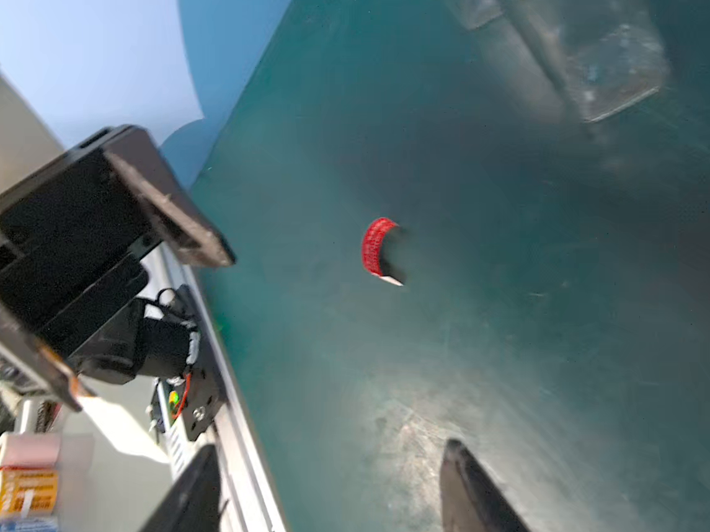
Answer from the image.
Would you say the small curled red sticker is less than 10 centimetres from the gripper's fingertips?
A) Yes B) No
B
